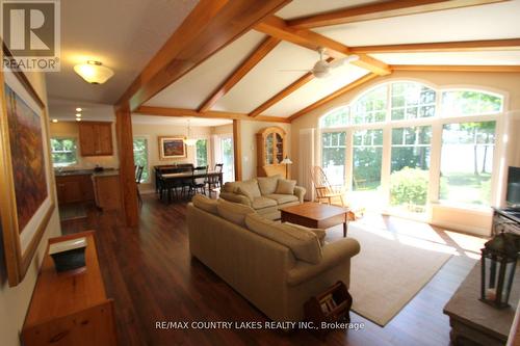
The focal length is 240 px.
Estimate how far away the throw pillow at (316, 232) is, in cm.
213.1
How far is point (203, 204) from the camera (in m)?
2.985
